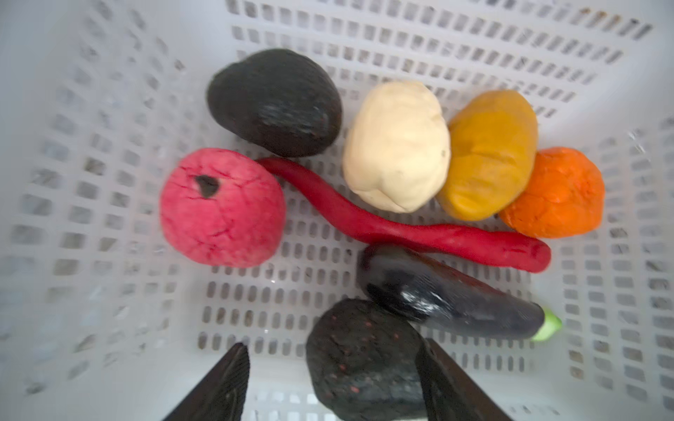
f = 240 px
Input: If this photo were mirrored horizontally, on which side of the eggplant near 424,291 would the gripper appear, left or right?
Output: Right
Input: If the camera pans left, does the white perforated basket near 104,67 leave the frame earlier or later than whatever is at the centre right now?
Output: Later
